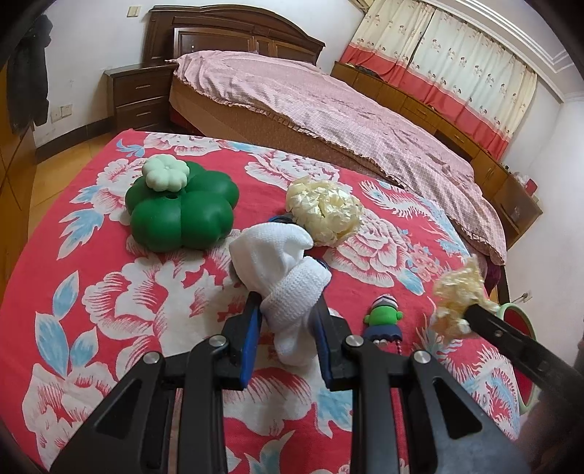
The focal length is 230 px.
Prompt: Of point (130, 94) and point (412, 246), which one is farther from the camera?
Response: point (130, 94)

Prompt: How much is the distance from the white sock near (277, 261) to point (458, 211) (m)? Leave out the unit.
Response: 0.71

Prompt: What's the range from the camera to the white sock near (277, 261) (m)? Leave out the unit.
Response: 0.10

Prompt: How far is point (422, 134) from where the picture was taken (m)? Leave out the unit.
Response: 1.36

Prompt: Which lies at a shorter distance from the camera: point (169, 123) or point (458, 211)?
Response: point (458, 211)

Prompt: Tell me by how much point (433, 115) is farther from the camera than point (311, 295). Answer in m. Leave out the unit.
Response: 1.94

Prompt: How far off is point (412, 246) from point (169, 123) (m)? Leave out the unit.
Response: 1.60

